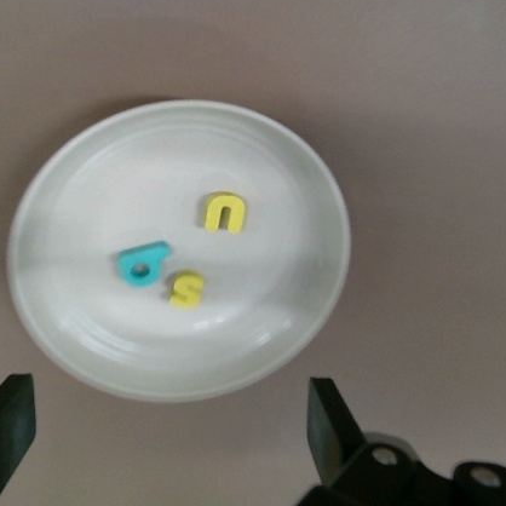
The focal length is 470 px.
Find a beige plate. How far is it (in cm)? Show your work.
Location: (70, 179)
Edges: (7, 251), (349, 251)
Size in the image = 349 - 7 = 342 px
Real size ≈ 19.6 cm
Depth = focal length · real size / size in the image = 470 · 19.6 / 342 = 26.9 cm
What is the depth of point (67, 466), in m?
0.359
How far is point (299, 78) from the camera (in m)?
0.265
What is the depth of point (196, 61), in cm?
25.3
